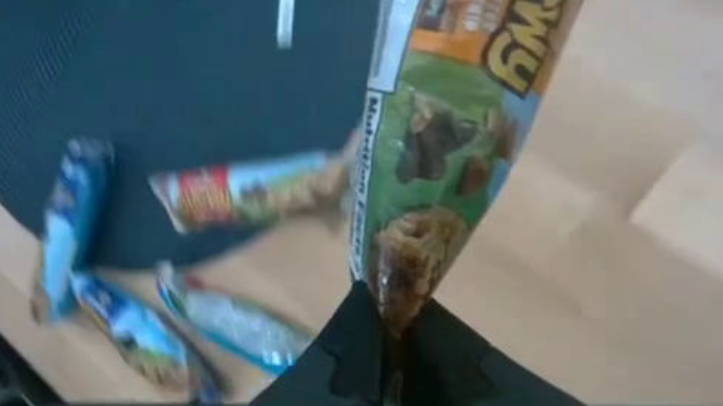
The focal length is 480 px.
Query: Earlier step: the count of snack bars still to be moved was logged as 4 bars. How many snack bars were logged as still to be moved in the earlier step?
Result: The earlier step logged 4 bars still to be moved.
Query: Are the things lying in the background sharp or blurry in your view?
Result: The things in the background look blurry.
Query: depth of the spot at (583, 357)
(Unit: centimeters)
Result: 23.4
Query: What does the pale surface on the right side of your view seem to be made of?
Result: Light wood or a wood-look material
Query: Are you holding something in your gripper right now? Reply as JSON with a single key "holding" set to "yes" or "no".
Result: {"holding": "yes"}
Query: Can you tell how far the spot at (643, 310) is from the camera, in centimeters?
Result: 22.7
